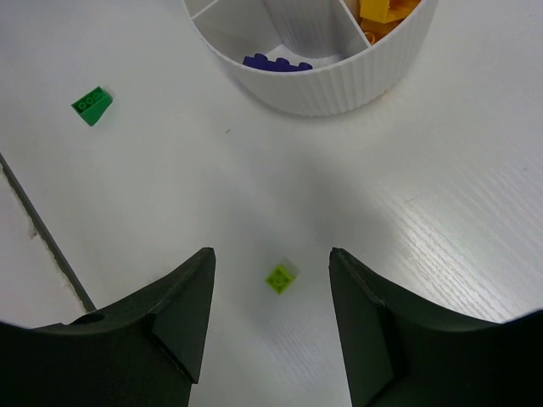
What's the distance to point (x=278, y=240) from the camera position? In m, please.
0.262 metres
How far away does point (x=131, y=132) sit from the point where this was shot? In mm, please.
308 millimetres
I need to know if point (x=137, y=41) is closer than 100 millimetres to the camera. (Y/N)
N
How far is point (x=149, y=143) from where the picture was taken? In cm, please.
30.2 centimetres
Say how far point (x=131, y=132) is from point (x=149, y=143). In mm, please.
23 millimetres
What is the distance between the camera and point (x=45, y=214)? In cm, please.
33.0 centimetres
